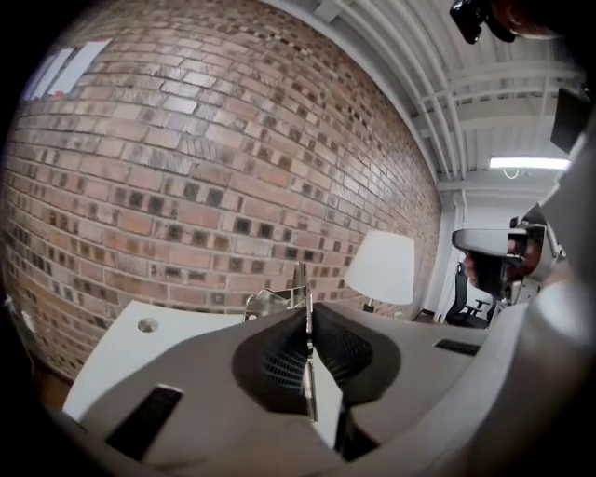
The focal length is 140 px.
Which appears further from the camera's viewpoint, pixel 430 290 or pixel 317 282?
pixel 430 290

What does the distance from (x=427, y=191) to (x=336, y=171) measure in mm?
1711

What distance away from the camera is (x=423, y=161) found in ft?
4.181

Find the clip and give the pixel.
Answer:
[300,285]

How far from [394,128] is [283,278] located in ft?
4.293

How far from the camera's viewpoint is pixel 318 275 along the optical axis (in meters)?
0.579

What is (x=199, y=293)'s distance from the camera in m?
0.345

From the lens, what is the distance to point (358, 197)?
2.155 ft

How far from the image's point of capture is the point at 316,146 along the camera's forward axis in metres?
0.494

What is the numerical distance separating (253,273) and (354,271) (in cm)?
30.8

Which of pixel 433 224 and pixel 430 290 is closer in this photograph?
pixel 433 224

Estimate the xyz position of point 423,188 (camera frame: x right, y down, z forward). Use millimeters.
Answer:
(1357, -532, 1279)

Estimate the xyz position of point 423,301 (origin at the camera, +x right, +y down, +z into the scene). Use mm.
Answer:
(2312, 1292, 2097)

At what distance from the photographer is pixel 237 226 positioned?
391mm

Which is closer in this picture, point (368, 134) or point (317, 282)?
point (317, 282)

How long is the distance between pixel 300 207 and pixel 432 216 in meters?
2.268

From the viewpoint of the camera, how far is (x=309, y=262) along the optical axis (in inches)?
21.46

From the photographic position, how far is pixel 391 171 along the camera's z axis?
819 mm
